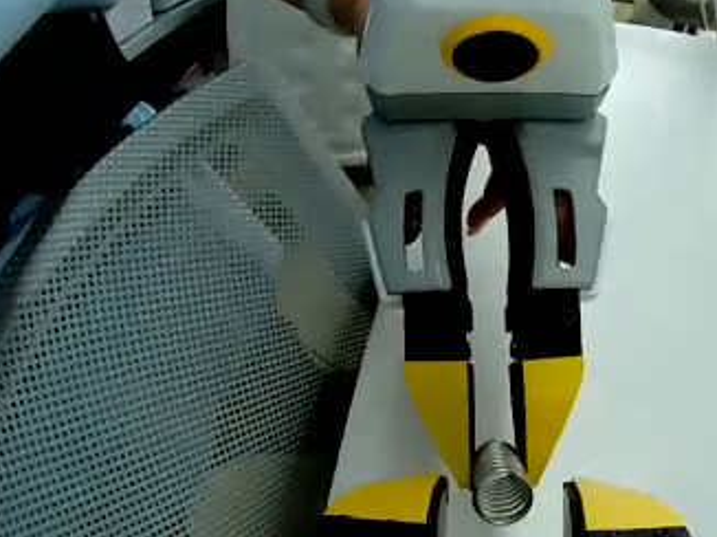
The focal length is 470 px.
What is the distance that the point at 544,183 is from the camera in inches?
5.64

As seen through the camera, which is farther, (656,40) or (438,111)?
(656,40)

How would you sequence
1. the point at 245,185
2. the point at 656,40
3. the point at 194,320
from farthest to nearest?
the point at 656,40, the point at 245,185, the point at 194,320

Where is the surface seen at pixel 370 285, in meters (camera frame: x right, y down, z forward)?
(0.008, 0.011, 0.325)

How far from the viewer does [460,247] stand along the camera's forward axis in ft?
0.52

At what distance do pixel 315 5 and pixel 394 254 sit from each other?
0.470ft

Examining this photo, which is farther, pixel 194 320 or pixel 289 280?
pixel 289 280

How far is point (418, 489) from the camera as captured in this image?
93 mm

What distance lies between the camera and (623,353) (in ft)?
0.75

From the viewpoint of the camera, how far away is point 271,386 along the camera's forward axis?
267mm

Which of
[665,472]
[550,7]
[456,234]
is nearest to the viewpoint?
[550,7]

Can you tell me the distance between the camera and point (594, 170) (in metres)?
0.14

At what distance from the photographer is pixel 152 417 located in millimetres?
212

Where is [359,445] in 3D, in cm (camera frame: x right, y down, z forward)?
(-0.3, 9.0, 22.8)

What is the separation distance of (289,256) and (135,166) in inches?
4.52

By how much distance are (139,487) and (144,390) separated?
0.05 metres

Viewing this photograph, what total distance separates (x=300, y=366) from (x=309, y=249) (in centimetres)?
7.4

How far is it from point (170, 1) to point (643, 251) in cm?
178.8

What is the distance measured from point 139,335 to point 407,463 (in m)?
0.15

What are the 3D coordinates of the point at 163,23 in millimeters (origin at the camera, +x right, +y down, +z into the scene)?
(-689, -758, 1283)

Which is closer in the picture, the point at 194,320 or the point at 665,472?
the point at 665,472

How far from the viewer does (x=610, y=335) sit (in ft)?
0.78

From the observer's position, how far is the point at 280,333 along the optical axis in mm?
280
